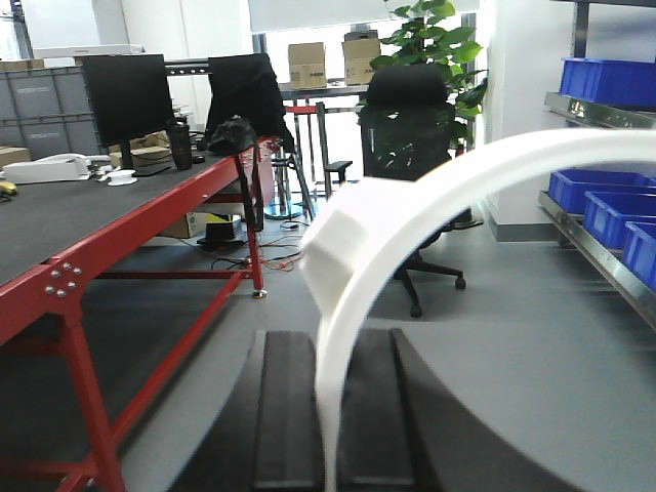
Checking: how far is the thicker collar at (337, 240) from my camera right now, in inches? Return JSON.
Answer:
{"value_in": 3.8}
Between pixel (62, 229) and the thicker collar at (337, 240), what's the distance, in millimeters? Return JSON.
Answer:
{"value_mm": 1522}
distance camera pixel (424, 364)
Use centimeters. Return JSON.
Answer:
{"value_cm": 9.4}
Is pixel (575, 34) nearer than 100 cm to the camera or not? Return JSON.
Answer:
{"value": false}
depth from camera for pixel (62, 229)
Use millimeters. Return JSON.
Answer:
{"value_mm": 1427}
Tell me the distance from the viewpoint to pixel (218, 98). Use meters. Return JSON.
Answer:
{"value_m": 2.604}
